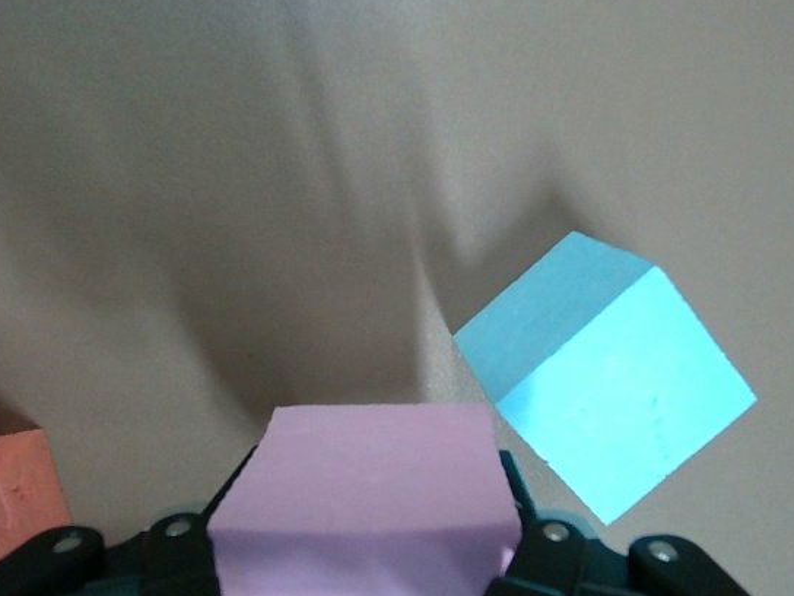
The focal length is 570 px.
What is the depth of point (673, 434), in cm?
16.9
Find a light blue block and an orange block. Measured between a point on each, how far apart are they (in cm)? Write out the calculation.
Light blue block: at (638, 389), depth: about 16.4 cm
Orange block: at (6, 498), depth: about 18.3 cm
Gap across the image: about 20.2 cm
Depth gap = 18.3 - 16.4 = 1.9 cm
Total distance = sqrt(gap across the image^2 + depth gap^2) = sqrt(20.2^2 + 1.9^2) = 20.3 cm
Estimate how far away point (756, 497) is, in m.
0.252
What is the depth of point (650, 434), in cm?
16.8
